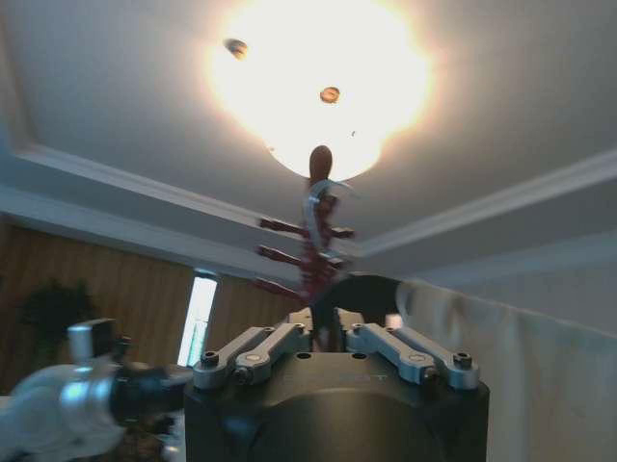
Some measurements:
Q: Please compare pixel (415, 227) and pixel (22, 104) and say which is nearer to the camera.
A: pixel (22, 104)
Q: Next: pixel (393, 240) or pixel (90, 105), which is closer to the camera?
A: pixel (90, 105)
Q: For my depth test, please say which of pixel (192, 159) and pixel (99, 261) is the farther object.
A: pixel (99, 261)
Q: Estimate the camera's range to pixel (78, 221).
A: 3.82 m
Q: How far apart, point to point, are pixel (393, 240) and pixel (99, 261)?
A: 3.33 m
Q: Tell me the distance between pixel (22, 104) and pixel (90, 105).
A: 0.50 m
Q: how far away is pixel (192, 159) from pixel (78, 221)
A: 1.72 m
